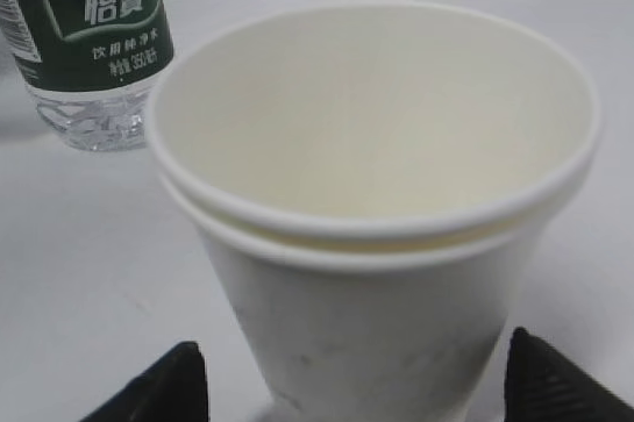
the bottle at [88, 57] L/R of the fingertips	left
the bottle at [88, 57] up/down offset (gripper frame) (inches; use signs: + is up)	2
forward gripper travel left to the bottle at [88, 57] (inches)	5
